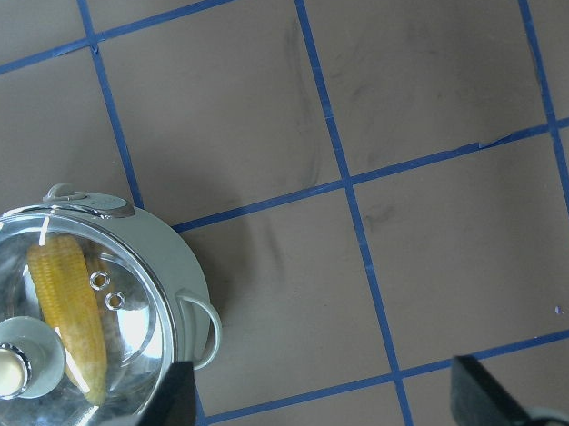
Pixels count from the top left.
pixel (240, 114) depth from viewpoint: 48.1 cm
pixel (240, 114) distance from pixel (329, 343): 28.8 cm
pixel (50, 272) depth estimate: 41.6 cm
